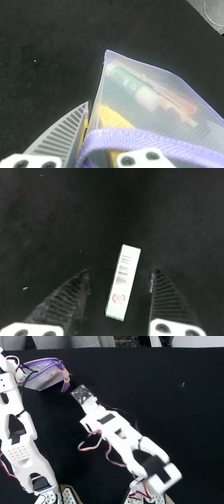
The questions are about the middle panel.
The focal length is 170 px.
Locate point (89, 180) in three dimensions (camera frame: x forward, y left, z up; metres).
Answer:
(0.191, 0.026, 0.080)

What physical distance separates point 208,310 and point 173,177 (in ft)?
0.488

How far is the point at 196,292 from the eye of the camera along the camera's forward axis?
0.173 metres

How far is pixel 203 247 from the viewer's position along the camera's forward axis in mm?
180

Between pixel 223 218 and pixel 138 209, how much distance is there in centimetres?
9.4

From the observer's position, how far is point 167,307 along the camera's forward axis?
0.302ft

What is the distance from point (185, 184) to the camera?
191 millimetres

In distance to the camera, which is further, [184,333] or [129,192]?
[129,192]

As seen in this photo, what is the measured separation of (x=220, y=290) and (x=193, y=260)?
0.040 metres

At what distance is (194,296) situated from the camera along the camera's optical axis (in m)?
0.172

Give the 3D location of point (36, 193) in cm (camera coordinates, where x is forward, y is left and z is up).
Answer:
(18.7, 8.3, 6.5)

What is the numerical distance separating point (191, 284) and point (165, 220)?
73mm

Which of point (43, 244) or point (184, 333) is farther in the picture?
point (43, 244)

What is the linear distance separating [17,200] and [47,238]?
5.4 centimetres

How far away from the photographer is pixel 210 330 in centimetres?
16.8

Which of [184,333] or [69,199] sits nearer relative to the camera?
[184,333]

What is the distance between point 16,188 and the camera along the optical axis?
0.188m

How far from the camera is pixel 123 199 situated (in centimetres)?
18.7

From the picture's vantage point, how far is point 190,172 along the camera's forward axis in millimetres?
194

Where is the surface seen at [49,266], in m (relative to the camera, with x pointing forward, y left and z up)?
(0.174, 0.065, -0.015)

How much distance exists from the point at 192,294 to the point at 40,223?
0.577 ft
